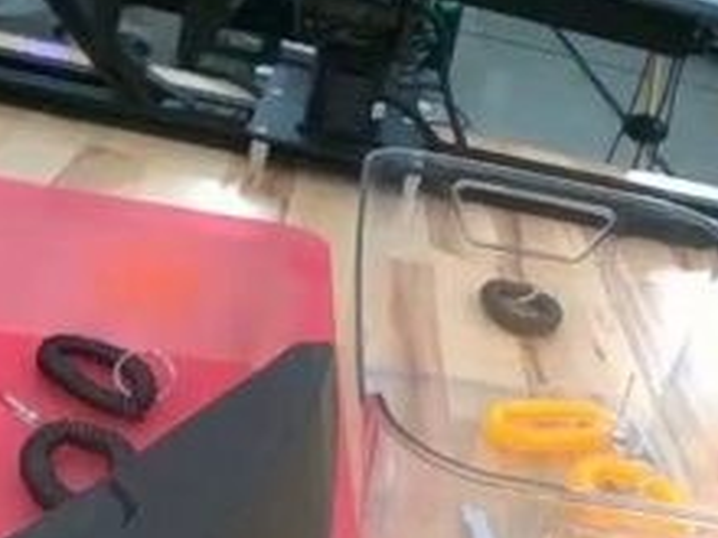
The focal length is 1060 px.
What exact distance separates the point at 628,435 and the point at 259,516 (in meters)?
0.45

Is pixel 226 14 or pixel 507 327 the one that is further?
pixel 507 327

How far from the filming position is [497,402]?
1.664 ft

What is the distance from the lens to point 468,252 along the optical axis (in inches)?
26.43

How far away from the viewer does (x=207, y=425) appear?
85mm

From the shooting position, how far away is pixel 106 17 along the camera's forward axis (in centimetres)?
47.1

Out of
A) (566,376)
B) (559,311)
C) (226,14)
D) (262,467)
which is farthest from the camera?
(559,311)

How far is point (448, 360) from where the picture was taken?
0.54 meters

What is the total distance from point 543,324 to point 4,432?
29.7 cm

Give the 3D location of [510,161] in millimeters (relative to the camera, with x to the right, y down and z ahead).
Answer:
(127, -90, 869)

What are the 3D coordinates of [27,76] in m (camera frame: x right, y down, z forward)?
(-0.232, -0.137, 0.765)

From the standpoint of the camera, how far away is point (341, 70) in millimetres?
750

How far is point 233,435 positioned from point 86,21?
0.70 m

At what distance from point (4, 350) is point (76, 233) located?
57mm

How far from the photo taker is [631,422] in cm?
51.4

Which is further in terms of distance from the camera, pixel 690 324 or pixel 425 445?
pixel 690 324

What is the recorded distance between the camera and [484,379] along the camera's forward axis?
52.6cm
